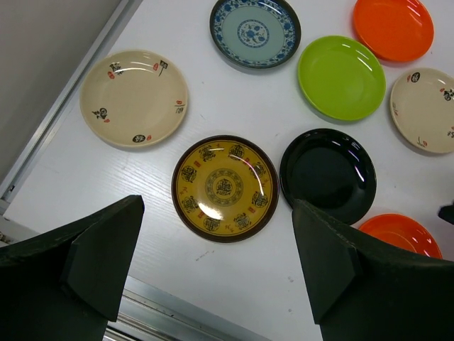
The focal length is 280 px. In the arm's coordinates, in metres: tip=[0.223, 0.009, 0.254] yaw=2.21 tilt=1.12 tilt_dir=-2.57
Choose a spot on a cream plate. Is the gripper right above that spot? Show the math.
Cream plate: at (135, 91)
Where the gripper would land: (198, 224)
Gap right in the picture: about -0.100 m
Gap up in the picture: about 0.193 m
Picture right, in the arm's axes = (cos(yaw), sin(yaw)) = (cos(2.21), sin(2.21)) = (-0.597, 0.803)
Picture up, in the arm's axes = (-sin(yaw), cos(yaw)) = (-0.803, -0.597)
Move = gap right * picture right + gap up * picture up = -0.100 * (-0.597, 0.803) + 0.193 * (-0.803, -0.597) = (-0.095, -0.196) m
Goal = tip + move = (0.223, 0.009) + (-0.095, -0.196) = (0.128, -0.187) m
Distance to move = sqrt((-0.095)^2 + (-0.196)^2) = 0.218 m
Lined up (within 0.02 m)? 0.218 >= 0.02, so no
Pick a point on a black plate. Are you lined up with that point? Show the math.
Black plate: at (327, 168)
Where the gripper would land: (198, 224)
Gap right in the picture: about 0.193 m
Gap up in the picture: about 0.086 m
Picture right, in the arm's axes = (cos(yaw), sin(yaw)) = (cos(2.21), sin(2.21)) = (-0.597, 0.803)
Picture up, in the arm's axes = (-sin(yaw), cos(yaw)) = (-0.803, -0.597)
Move = gap right * picture right + gap up * picture up = 0.193 * (-0.597, 0.803) + 0.086 * (-0.803, -0.597) = (-0.184, 0.104) m
Goal = tip + move = (0.223, 0.009) + (-0.184, 0.104) = (0.039, 0.113) m
Distance to move = sqrt((-0.184)^2 + 0.104^2) = 0.211 m
Lined up (within 0.02 m)? 0.211 >= 0.02, so no
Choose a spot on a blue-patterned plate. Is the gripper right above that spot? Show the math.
Blue-patterned plate: at (256, 32)
Where the gripper would land: (198, 224)
Gap right in the picture: about 0.087 m
Gap up in the picture: about 0.314 m
Picture right, in the arm's axes = (cos(yaw), sin(yaw)) = (cos(2.21), sin(2.21)) = (-0.597, 0.803)
Picture up, in the arm's axes = (-sin(yaw), cos(yaw)) = (-0.803, -0.597)
Move = gap right * picture right + gap up * picture up = 0.087 * (-0.597, 0.803) + 0.314 * (-0.803, -0.597) = (-0.304, -0.118) m
Goal = tip + move = (0.223, 0.009) + (-0.304, -0.118) = (-0.081, -0.109) m
Distance to move = sqrt((-0.304)^2 + (-0.118)^2) = 0.326 m
Lined up (within 0.02 m)? 0.326 >= 0.02, so no
